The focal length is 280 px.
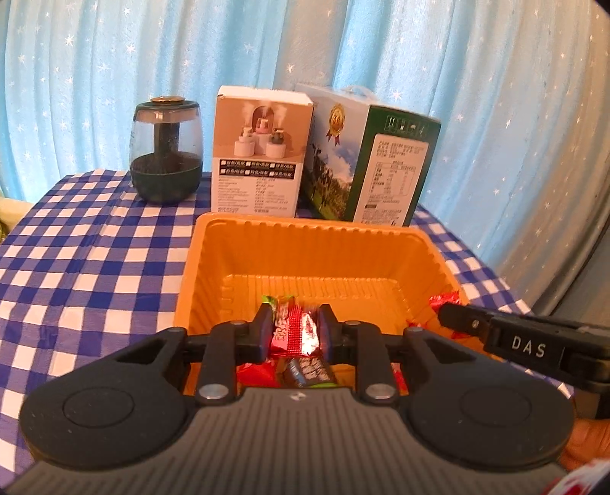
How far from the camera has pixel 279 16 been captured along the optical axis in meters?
0.535

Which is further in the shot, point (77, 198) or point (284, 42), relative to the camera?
point (284, 42)

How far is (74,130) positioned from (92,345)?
29.77 inches

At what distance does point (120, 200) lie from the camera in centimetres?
41.7

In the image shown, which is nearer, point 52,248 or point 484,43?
point 52,248

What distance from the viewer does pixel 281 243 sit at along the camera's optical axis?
312 mm

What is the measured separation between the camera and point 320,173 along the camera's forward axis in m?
0.434

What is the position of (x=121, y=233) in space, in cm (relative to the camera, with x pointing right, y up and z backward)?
(-24.9, 1.1, -34.9)

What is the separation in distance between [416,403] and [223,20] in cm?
73.2

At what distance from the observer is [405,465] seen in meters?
0.037

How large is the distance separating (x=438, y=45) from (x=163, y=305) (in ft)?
2.386

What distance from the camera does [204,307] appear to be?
0.228 metres

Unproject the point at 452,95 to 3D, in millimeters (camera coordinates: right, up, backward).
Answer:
(416, 390, -609)

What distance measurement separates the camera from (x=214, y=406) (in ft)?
0.177

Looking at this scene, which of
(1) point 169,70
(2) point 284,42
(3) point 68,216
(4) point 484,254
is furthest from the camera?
(4) point 484,254

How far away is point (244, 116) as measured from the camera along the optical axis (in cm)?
35.5

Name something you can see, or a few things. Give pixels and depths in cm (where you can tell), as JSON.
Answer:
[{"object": "orange tray", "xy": [305, 244], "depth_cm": 31.7}, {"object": "checked tablecloth", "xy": [95, 259], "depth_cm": 29.5}, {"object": "red candy", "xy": [296, 329]}]

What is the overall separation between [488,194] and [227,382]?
2.972 feet
